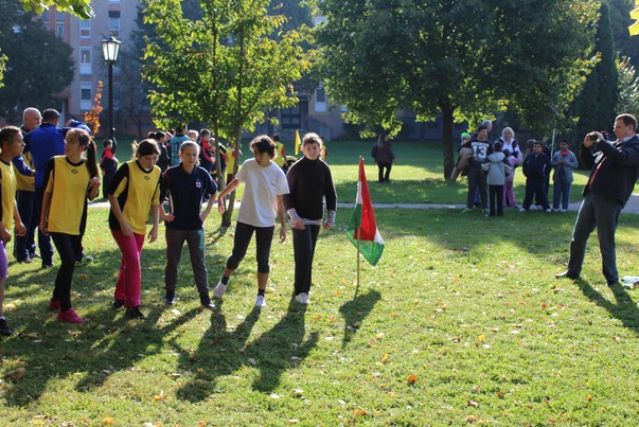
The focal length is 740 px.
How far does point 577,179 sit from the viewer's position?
28.4 meters

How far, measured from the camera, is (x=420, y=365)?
20.3 ft

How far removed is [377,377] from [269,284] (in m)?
3.51

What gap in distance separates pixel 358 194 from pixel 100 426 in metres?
5.40

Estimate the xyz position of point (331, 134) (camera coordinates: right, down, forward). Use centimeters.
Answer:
(101, -688, 6375)

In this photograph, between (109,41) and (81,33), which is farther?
(81,33)

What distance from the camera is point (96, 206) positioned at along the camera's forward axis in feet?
58.3

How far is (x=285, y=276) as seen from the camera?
32.0 feet

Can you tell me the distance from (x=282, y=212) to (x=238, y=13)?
658cm

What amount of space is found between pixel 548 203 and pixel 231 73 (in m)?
8.22

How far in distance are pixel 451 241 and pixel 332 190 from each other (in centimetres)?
509

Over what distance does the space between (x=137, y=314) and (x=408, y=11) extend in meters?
20.8

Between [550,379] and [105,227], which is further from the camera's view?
[105,227]

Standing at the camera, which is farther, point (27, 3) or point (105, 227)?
point (105, 227)

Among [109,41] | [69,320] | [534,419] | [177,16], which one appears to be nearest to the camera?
[534,419]

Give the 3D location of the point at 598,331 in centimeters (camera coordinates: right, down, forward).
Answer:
(273, 115, 726)

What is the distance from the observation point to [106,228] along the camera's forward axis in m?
13.9

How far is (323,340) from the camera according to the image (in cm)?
689

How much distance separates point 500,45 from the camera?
86.8 ft

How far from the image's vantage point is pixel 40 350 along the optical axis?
622 centimetres

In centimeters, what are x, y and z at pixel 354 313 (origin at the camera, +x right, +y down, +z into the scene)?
(37, 107, 791)

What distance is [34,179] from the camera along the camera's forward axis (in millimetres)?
9486

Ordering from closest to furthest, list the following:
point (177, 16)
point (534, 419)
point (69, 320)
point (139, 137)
point (534, 419) → point (69, 320) → point (177, 16) → point (139, 137)
